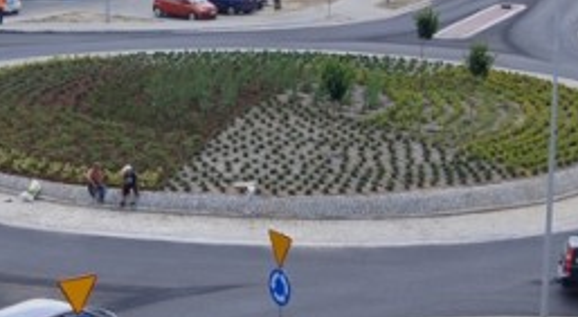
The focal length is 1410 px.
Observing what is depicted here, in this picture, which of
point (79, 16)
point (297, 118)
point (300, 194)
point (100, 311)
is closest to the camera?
point (100, 311)

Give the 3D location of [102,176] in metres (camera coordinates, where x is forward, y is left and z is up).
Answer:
(33.24, 4.41, -0.43)

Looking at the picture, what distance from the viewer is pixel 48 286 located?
27.9 metres

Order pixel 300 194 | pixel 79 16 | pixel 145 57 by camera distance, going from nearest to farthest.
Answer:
pixel 300 194
pixel 145 57
pixel 79 16

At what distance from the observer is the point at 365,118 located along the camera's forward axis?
1579 inches

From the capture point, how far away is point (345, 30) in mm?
60735

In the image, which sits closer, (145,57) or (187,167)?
(187,167)

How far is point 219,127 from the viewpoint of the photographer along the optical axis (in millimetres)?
38289

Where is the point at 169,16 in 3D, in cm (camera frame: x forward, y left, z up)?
(6262, 532, 632)

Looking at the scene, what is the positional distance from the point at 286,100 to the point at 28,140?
845 cm

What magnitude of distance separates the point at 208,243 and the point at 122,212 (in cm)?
297

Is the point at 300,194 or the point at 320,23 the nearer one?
the point at 300,194

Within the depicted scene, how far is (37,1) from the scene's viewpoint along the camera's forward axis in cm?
6694

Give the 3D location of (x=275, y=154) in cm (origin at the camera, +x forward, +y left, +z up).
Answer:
(3620, 35, 12)

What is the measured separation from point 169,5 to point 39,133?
1009 inches

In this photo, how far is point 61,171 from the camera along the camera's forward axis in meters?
34.4

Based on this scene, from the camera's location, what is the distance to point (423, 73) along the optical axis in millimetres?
47035

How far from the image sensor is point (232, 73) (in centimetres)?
4321

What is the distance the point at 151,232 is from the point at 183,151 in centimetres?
500

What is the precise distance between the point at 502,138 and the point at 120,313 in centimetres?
1499

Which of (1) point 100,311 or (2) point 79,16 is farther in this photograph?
(2) point 79,16

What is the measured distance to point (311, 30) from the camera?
199 feet

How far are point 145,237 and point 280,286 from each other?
9917 mm
